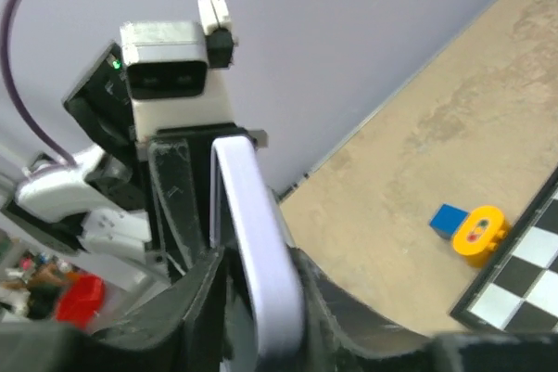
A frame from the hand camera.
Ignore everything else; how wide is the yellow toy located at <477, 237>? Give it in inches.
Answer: Close to 1.7 inches.
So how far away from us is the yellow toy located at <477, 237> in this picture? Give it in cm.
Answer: About 42.8 centimeters from the camera.
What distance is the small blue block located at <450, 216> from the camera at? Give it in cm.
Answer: The small blue block located at <450, 216> sits about 46.6 centimeters away.
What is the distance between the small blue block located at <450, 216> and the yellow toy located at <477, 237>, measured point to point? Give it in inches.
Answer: Close to 1.8 inches.
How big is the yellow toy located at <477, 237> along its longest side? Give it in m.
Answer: Maybe 0.063 meters.
